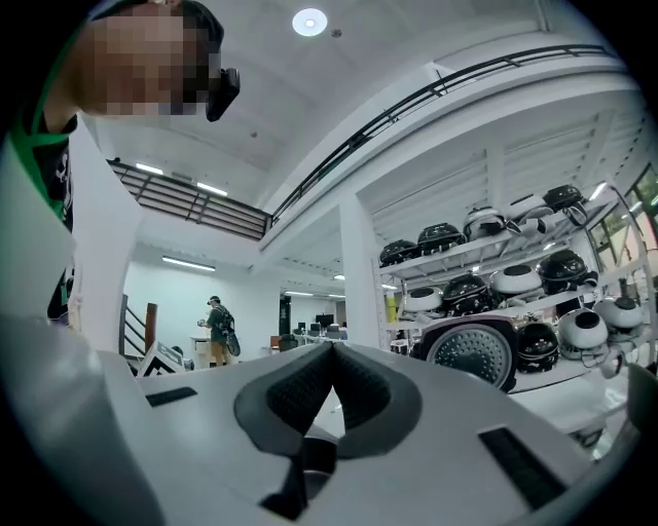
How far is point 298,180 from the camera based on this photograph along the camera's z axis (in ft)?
13.27

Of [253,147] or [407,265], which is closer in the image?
[407,265]

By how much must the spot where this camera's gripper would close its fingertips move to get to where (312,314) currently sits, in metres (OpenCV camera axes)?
(-0.912, 1.999, 6.478)

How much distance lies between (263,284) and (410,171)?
4.38m

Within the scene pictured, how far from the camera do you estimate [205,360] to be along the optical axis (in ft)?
7.53

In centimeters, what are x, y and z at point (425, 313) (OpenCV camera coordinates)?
(59.5, 29.7, 90.1)

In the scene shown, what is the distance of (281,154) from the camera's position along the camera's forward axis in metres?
3.98

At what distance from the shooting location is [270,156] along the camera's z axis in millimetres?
4119

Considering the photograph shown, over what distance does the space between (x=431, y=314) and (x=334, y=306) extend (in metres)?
6.76

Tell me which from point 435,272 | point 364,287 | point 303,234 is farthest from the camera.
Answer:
point 303,234

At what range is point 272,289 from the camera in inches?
177.16

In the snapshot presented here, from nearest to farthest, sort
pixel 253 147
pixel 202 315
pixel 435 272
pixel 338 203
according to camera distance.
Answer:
pixel 435 272 < pixel 338 203 < pixel 202 315 < pixel 253 147

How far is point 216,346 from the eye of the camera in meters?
2.35

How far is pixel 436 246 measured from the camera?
0.89 metres

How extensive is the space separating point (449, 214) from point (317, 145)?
3118mm

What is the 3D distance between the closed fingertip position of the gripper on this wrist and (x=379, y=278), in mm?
1153

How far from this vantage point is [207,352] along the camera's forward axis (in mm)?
2351

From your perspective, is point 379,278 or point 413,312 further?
point 379,278

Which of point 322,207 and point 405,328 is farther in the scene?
point 322,207

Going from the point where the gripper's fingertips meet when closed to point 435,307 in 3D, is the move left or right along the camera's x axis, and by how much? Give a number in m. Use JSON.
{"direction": "right", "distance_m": 0.686}

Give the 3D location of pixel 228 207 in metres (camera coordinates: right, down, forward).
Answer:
(-2.292, -1.342, 2.914)

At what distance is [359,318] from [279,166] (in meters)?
4.83

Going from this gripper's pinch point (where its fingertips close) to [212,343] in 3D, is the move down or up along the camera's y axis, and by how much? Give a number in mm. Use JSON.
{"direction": "down", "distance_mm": 1378}

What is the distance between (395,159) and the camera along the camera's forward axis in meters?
1.14

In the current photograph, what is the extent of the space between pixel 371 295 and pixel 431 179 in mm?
1538

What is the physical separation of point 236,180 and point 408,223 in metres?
5.83

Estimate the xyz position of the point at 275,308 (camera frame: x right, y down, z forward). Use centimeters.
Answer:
(-172.8, 121.6, 438.7)
